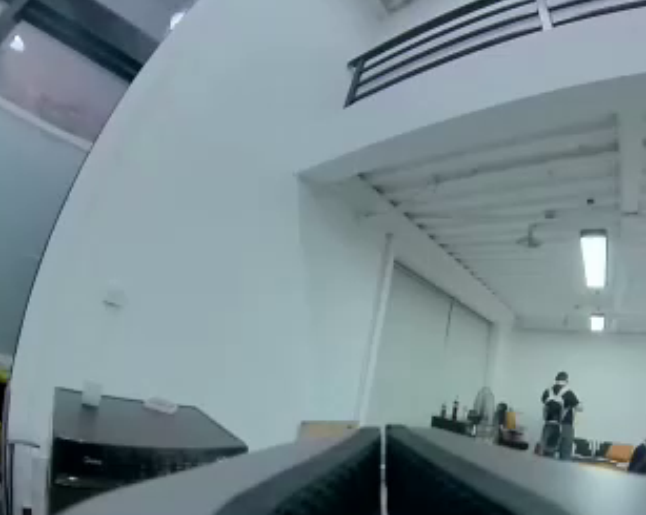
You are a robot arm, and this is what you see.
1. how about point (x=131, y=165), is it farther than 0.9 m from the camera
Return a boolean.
True
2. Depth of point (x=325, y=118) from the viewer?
2.18 m.
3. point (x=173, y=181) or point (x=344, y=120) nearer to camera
Point (x=173, y=181).
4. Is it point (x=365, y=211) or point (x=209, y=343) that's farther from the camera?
Point (x=365, y=211).
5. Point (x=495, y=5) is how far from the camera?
1.65 m.
